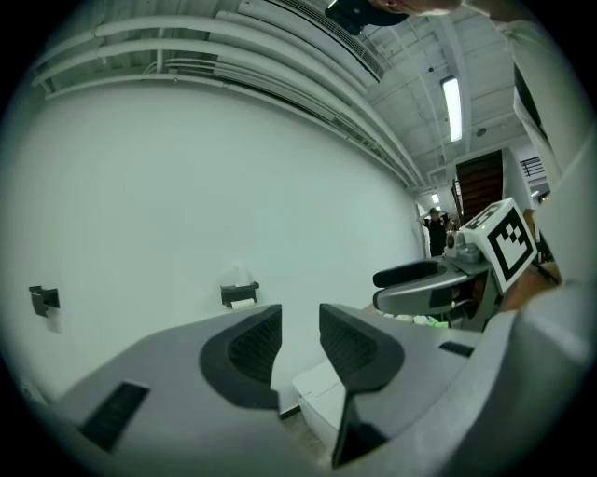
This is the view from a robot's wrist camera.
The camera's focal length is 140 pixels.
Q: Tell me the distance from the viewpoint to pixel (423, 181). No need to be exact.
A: 2343 millimetres
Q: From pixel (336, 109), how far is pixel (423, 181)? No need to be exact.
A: 2651 millimetres
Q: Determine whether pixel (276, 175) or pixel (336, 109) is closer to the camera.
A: Pixel (276, 175)
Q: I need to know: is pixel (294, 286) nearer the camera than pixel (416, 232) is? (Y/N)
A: Y
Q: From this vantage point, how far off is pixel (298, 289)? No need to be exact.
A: 809 millimetres
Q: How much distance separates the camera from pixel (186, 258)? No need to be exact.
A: 513 millimetres
